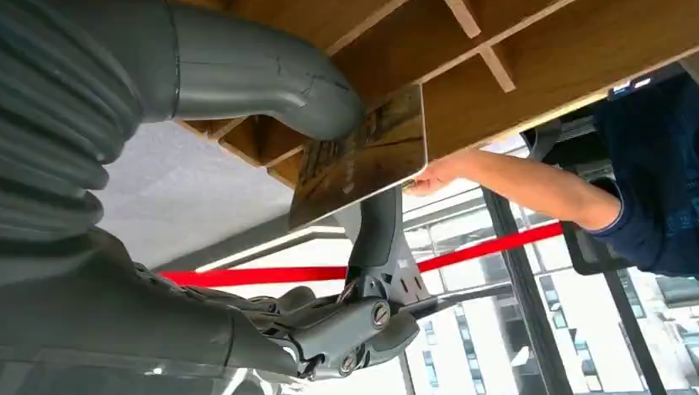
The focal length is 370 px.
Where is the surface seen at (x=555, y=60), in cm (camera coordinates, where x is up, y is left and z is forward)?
(4.6, -7.0, 12.2)

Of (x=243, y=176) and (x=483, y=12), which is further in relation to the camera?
(x=243, y=176)

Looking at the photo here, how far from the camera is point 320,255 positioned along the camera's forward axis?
3.47 metres

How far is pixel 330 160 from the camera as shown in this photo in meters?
0.14

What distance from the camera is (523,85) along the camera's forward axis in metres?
0.13

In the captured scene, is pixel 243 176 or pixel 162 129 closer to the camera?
pixel 162 129

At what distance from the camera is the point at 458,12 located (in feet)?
0.33

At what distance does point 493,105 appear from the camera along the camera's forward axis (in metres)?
0.13

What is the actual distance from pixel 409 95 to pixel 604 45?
0.206ft

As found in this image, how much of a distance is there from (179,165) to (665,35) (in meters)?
2.25

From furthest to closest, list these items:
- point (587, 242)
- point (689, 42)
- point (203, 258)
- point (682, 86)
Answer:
1. point (203, 258)
2. point (587, 242)
3. point (682, 86)
4. point (689, 42)

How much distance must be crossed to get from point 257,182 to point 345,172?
8.381 ft

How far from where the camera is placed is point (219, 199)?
2.76 metres

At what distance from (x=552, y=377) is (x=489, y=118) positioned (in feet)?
10.26

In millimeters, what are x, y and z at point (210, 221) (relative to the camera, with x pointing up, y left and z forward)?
(-214, 1234, 3239)

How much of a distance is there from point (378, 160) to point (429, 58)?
0.04 meters

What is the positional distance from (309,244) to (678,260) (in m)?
3.00

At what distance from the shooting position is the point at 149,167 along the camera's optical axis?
2035 mm

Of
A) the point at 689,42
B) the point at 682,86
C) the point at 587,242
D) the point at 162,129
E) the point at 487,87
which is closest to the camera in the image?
the point at 689,42

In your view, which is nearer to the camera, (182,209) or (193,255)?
(182,209)

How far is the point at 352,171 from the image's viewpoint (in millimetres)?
126

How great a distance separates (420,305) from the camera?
3.888 feet

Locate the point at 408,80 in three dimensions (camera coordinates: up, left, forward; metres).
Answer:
(0.040, -0.020, 0.125)
